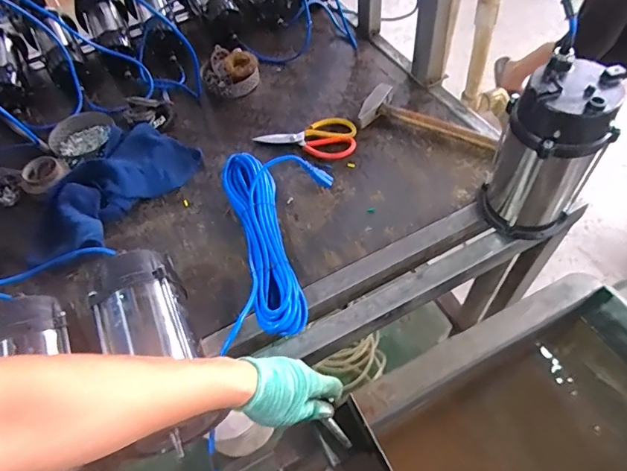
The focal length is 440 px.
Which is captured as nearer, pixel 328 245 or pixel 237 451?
pixel 328 245

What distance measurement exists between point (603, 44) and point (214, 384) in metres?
1.569

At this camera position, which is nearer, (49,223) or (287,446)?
(287,446)

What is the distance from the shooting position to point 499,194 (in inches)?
28.23

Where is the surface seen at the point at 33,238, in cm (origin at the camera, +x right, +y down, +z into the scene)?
(-48.4, 0.6, 76.1)

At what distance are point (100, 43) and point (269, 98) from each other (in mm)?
407

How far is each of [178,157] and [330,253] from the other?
37.6 cm

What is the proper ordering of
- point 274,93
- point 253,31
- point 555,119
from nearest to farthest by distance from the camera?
point 555,119, point 274,93, point 253,31

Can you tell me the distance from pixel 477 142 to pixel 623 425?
515mm

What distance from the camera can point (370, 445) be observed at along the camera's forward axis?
55.3 cm

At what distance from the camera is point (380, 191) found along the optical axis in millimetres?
803

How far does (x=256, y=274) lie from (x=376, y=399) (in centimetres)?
25.1

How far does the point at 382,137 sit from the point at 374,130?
0.079 feet

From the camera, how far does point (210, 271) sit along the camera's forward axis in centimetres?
73.3

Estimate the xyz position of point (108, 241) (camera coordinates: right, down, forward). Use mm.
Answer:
(-375, 10, 804)

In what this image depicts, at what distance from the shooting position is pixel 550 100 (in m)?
0.545

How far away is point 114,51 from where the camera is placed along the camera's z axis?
3.281 ft

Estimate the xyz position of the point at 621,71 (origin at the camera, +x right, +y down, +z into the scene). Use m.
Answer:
(0.381, -0.203, 0.544)

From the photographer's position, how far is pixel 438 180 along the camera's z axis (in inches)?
31.77

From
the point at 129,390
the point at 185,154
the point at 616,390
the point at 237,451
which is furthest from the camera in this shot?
the point at 237,451

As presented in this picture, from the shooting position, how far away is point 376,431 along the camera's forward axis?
0.657m

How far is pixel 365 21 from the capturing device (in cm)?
104.5

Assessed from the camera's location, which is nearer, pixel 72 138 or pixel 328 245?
pixel 328 245
